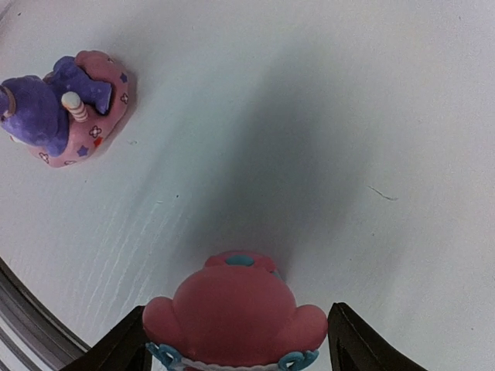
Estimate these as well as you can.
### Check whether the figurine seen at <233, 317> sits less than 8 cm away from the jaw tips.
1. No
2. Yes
2.

